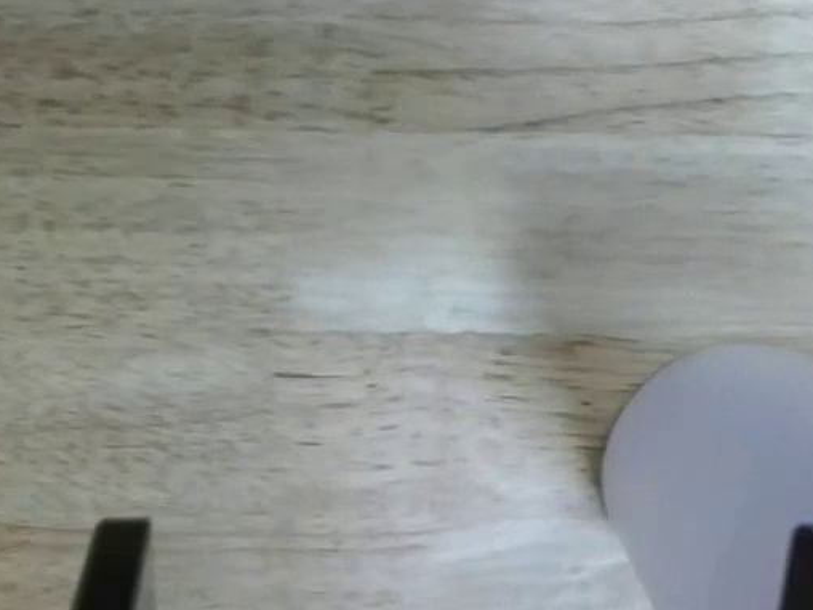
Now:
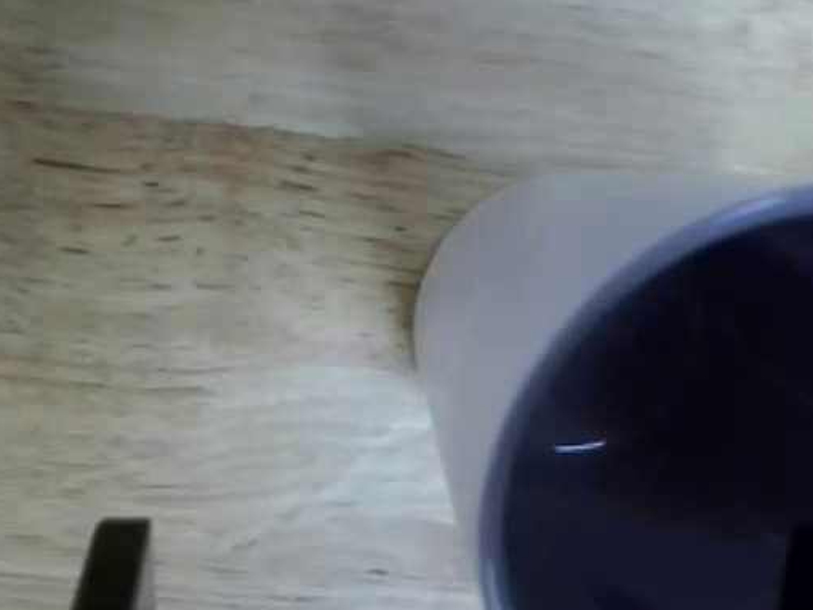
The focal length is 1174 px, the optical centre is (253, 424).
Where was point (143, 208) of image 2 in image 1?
[365, 405]
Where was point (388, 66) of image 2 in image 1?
[569, 273]
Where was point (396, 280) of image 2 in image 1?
[585, 445]
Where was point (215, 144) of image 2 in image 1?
[424, 349]
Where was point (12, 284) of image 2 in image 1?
[257, 474]
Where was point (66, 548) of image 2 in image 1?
out of view
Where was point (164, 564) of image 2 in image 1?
out of view
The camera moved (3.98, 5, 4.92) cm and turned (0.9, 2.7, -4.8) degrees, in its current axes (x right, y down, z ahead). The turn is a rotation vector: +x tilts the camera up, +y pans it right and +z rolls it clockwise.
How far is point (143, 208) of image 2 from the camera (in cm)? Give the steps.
Same point in image 1: (365, 405)
Lens distortion: small
Without the rotation = (365, 405) rotated by (-0.9, -2.7, 4.8) degrees = (310, 431)
Parallax in y = 431 - 208 = 223 px
Pixels from centre = 431 - 424 = 7 px
Depth = (focal length × move down - pixels from centre × move ahead) / parallax = (1174 × 5 - 7 × 4.92) / 223 = (5870 - 34.44) / 223 = 5835.56 / 223 = 26.2 cm
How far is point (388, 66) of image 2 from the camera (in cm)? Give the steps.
Same point in image 1: (569, 273)
Lens distortion: small
Without the rotation = (569, 273) rotated by (-0.9, -2.7, 4.8) degrees = (520, 318)
Parallax in y = 318 - 66 = 252 px
Pixels from centre = 318 - 424 = -106 px
Depth = (focal length × move down - pixels from centre × move ahead) / parallax = (1174 × 5 - (-106) × 4.92) / 252 = (5870 - (-521.52)) / 252 = 6391.52 / 252 = 25.4 cm
